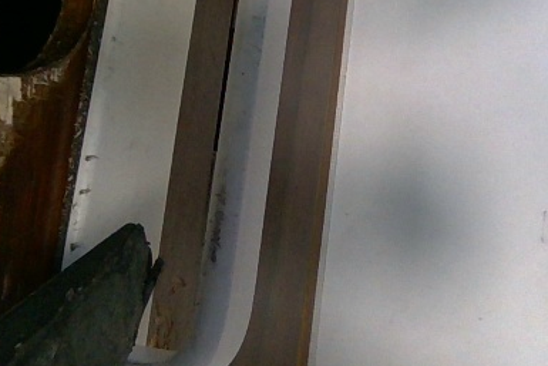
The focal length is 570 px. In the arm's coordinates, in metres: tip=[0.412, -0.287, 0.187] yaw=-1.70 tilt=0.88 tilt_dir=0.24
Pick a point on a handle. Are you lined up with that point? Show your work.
Handle: pixel (249, 150)
Where the gripper would land if lowered vertically: (490, 283)
Gap right in the image: about -0.025 m
Gap up in the image: about 0.018 m
Image right, in the arm's axes = (cos(yaw), sin(yaw)) = (cos(-1.70), sin(-1.70)) = (-0.129, -0.992)
Image up, in the arm's axes = (-sin(yaw), cos(yaw)) = (0.992, -0.129)
Move = gap right * image right + gap up * image up = -0.025 * (-0.129, -0.992) + 0.018 * (0.992, -0.129) = (0.021, 0.022) m
Target = tip + move = (0.412, -0.287) + (0.021, 0.022) = (0.433, -0.265) m
Distance to move = sqrt(0.021^2 + 0.022^2) = 0.030 m
Lined up (within 0.02 m)? 0.030 >= 0.02, so no
